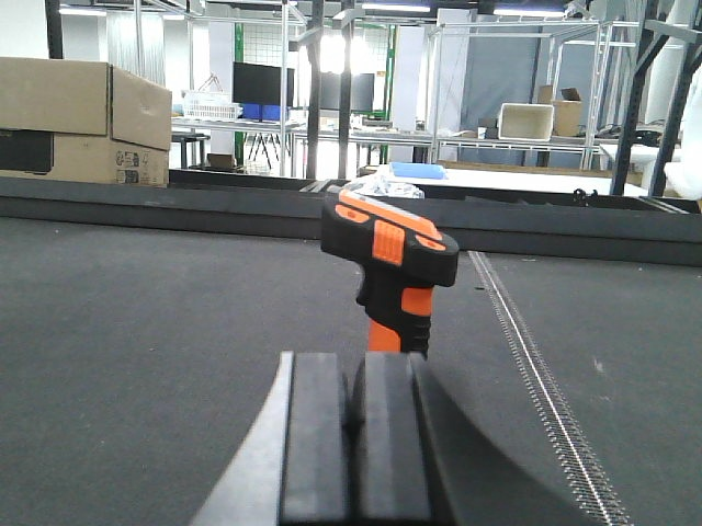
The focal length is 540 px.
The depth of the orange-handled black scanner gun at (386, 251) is 36 centimeters.
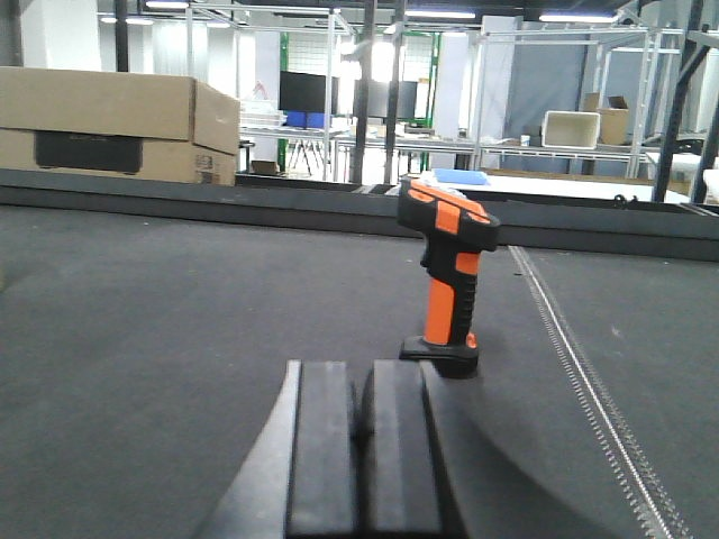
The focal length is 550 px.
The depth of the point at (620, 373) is 56 centimeters.
